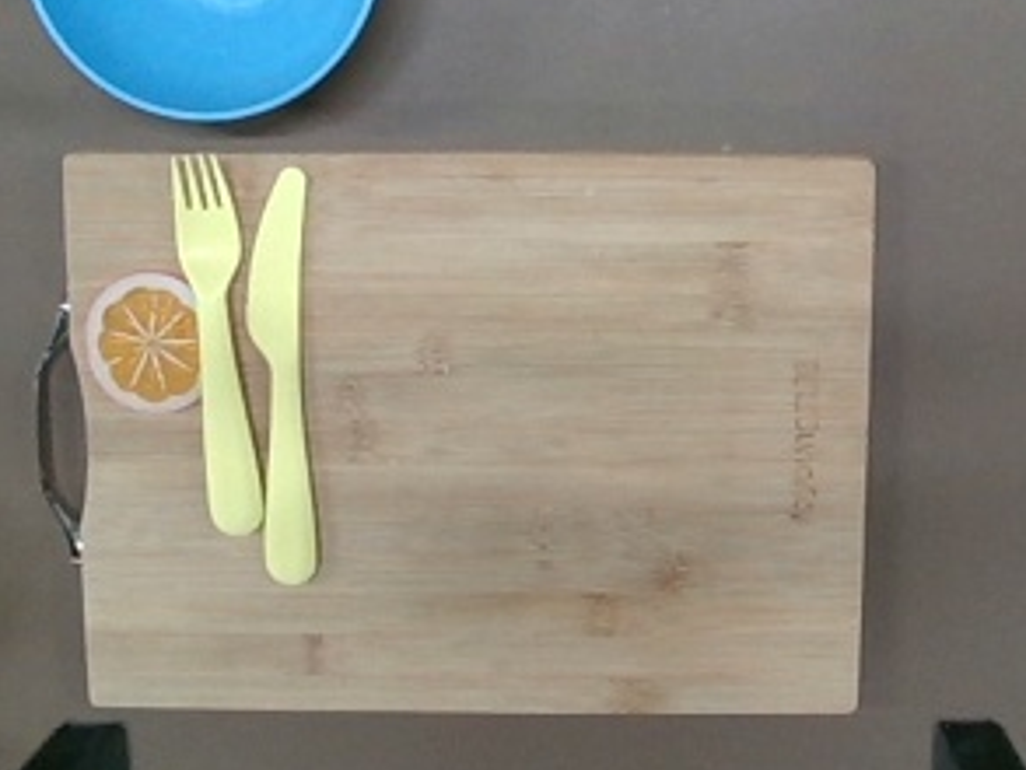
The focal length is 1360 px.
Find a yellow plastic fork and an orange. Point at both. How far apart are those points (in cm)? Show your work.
Yellow plastic fork: at (208, 239), depth ≈ 54.4 cm
Orange: at (138, 337), depth ≈ 55.1 cm
Offset across the image ≈ 5.0 cm
Depth offset = 55.1 - 54.4 = 0.7 cm
Total distance = sqrt(offset across the image^2 + depth offset^2) = sqrt(5.0^2 + 0.7^2) = 5.0 cm
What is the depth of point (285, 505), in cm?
55.8
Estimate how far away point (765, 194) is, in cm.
54.7
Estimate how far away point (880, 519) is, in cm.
57.8
